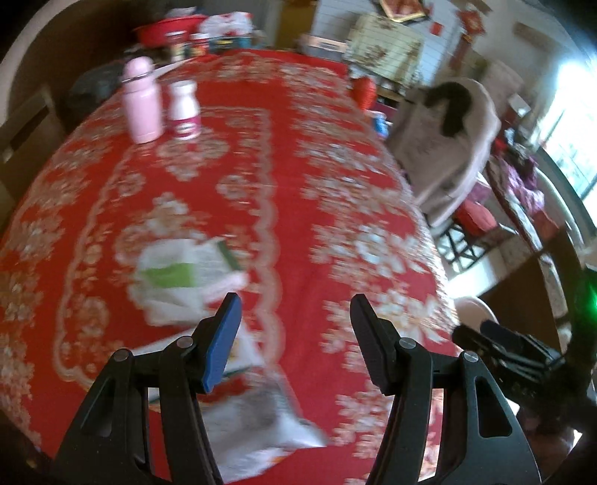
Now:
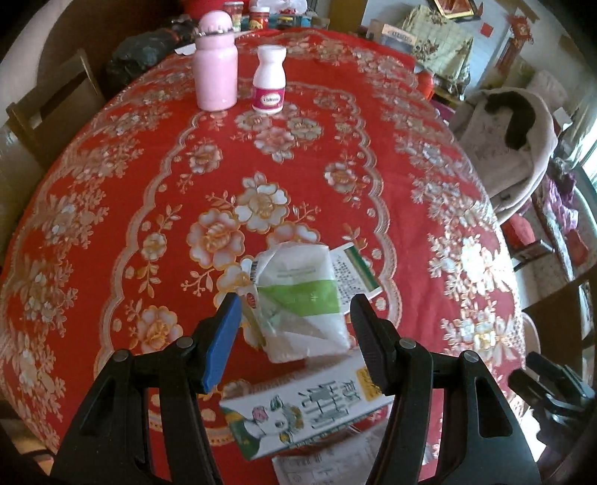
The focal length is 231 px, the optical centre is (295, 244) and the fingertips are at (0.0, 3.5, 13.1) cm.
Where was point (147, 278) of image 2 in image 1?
[88, 277]
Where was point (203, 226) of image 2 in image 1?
[125, 236]
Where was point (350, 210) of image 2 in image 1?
[236, 213]
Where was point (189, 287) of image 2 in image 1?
[114, 281]
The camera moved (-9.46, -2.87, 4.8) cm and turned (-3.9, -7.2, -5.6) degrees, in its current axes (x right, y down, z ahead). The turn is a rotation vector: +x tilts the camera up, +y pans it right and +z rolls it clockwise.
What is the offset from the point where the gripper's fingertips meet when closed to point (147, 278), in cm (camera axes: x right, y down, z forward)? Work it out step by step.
Match in image 1: (88, 277)
Lens distortion: significant, but it mostly cancels in the depth
With the camera's turn undone = (88, 277) rotated by (3.9, 7.2, 5.6) degrees = (135, 242)
Disparity in y = 242 - 278 = -36 px
Pixels from centre = 242 - 244 = -2 px
Depth = (focal length * move down - pixels from centre * move ahead) / disparity = (231 * (-2.87) - (-2) * 4.8) / (-36) = (-662.97 - (-9.6)) / (-36) = -653.37 / (-36) = 18.1 cm
Right of the camera ≈ -13.7 cm
Down from the camera ≈ 3.2 cm
From the fingertips = (right, down, depth) - fingertips = (-13.7, 3.2, 18.1) - (0.0, 3.5, 13.1) = (-13.7, -0.3, 5.0) cm
Between the fingers? no
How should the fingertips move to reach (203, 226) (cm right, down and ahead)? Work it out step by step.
Match in image 1: (125, 236)
Lens distortion: too large to triangulate
Estimated depth ≈ 21.4 cm
Right of the camera ≈ -9.0 cm
Down from the camera ≈ -1.7 cm
From the fingertips = (right, down, depth) - fingertips = (-9.0, -1.7, 21.4) - (0.0, 3.5, 13.1) = (-9.0, -5.2, 8.3) cm
Between the fingers? no
